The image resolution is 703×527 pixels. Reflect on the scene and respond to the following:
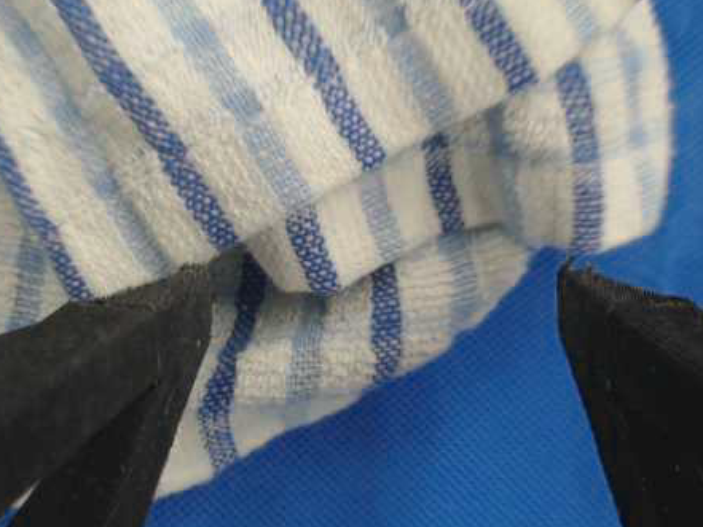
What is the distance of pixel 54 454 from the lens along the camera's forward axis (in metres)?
0.110

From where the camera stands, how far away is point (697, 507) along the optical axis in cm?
12.7

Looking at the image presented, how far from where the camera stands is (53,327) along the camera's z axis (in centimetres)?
12.9

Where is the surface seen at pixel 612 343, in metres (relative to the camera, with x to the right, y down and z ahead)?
(0.035, 0.011, 0.134)

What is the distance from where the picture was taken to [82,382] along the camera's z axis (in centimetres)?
11.6

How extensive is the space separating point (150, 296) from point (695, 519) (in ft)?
0.259

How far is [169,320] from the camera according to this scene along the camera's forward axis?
5.70 inches

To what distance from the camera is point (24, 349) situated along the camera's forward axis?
119 mm

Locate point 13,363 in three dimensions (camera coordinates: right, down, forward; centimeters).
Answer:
(-3.8, 1.1, 11.4)

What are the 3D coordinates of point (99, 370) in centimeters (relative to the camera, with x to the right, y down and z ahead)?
(-3.0, 1.3, 12.0)

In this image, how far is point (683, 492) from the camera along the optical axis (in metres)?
0.129

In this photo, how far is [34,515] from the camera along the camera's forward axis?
0.131 metres

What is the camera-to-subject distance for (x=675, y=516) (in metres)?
0.127
